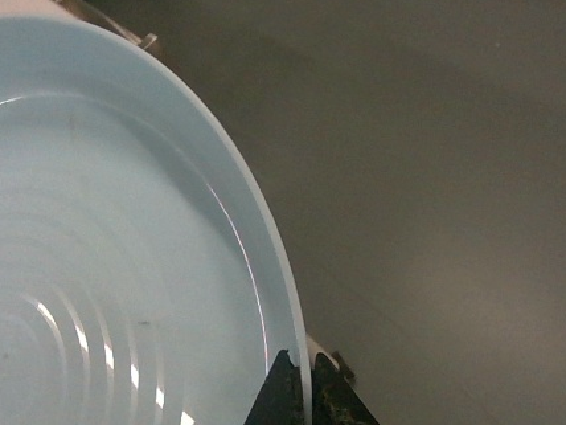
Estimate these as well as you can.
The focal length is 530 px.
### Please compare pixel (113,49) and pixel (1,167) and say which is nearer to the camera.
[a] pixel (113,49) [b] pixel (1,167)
[a]

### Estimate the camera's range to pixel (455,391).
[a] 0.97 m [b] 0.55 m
[a]

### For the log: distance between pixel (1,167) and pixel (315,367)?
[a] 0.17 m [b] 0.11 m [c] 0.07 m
[b]

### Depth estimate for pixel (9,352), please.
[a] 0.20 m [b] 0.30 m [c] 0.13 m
[c]

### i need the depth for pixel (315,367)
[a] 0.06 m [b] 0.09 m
[b]

